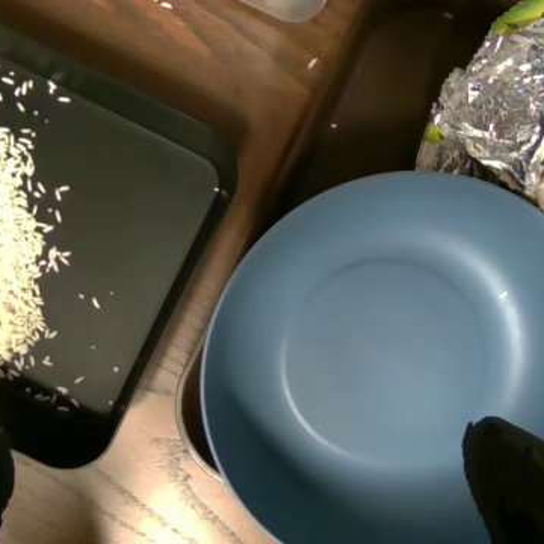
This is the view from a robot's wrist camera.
Tell me: does a rightward step of the gripper take it toward the round dark blue plate near 414,319? Answer: yep
To get the round dark blue plate near 414,319 over to the black tray near 142,160, would it have to go right or left in the image? Answer: left
fingertips short of the black tray near 142,160 after moving the gripper 16 in forward? Answer: nope
Down or up in the picture: which way must the round dark blue plate near 414,319 go to end up at the black tray near 142,160? Answer: up
